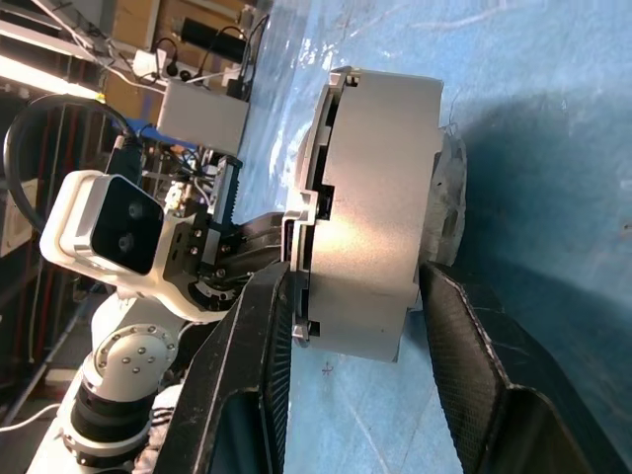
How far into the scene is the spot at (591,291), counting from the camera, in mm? I'd estimate 91 millimetres.
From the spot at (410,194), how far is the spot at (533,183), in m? About 0.046 metres apart.
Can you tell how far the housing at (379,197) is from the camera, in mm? I'd say 93 millimetres.
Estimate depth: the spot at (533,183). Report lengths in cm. Roughly 11.2 centimetres from the viewpoint.
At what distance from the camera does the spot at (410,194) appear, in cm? 9.2 centimetres, roughly.
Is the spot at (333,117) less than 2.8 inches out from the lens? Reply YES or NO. NO
